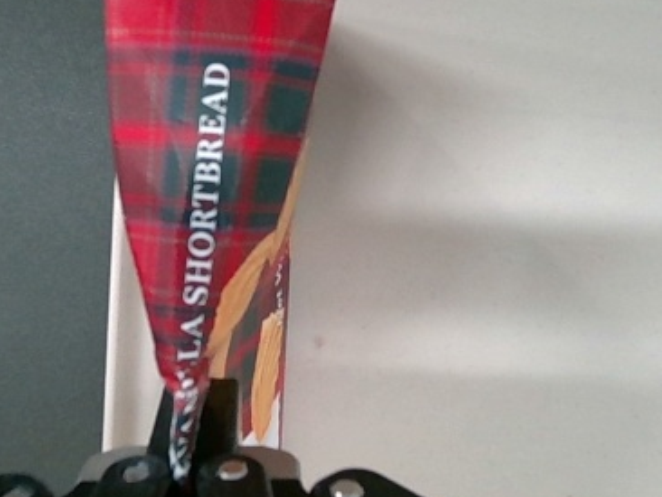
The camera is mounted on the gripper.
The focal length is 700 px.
(1) Estimate the distance that separates point column 635, row 22 and the red cookie box at column 216, row 178.
A: 0.065 m
B: 0.181 m
C: 0.109 m
D: 0.301 m
Solution: B
(2) How do point column 588, row 432 and point column 185, row 80 compare, which is closer to the camera?
A: point column 185, row 80
B: point column 588, row 432
Solution: A
(3) please estimate depth for point column 635, row 22
A: 0.237 m
B: 0.394 m
Solution: A
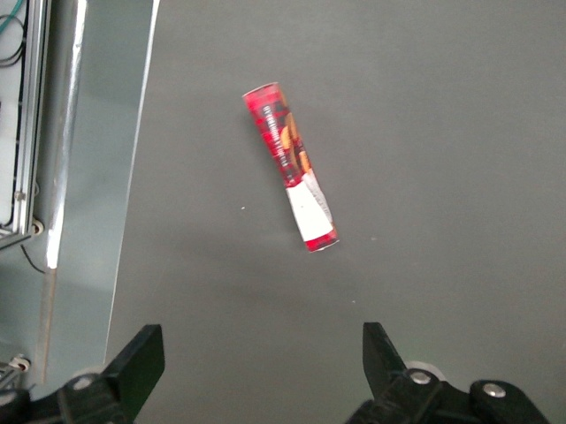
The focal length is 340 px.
(4) Estimate the distance that separates point column 279, row 361 and point column 195, row 376.
A: 0.269 m
B: 0.461 m
C: 0.157 m
Solution: C
(5) How do the metal rail at column 61, row 176 and the slim red carton at column 291, row 167 compare, which is closer to the camera?
A: the metal rail
B: the slim red carton
Solution: B
(6) please estimate depth for point column 50, row 52
A: 0.481 m
B: 1.176 m
C: 0.752 m
D: 0.308 m
Solution: B
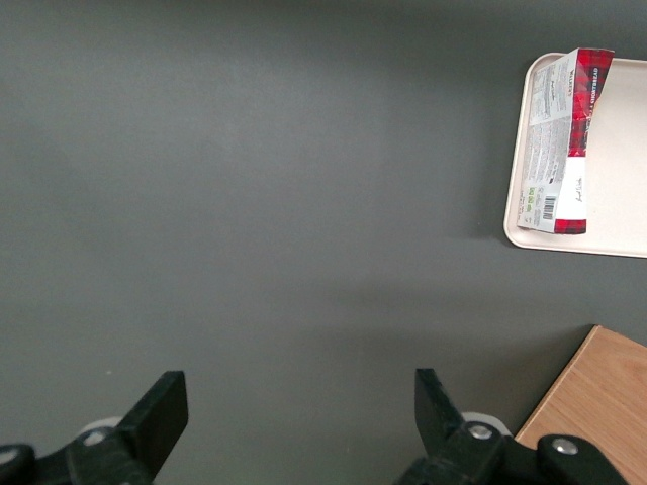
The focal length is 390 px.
(7) Estimate the distance that separates the tray at column 618, row 202 and point column 443, row 241.
A: 0.130 m
B: 0.360 m
C: 0.182 m
D: 0.256 m
Solution: D
(8) please estimate depth for the tray at column 618, row 202
A: 0.802 m
B: 0.559 m
Solution: B
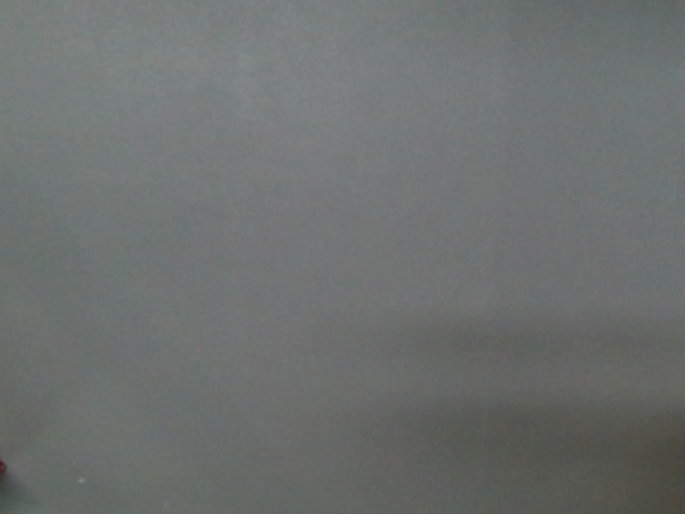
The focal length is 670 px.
(9) Estimate the distance that separates point column 134, row 132 and point column 665, row 501.
A: 0.287 m
B: 0.585 m
C: 0.141 m
D: 0.069 m
Solution: B
(10) please estimate depth for point column 504, row 504
A: 0.605 m
B: 0.315 m
Solution: A
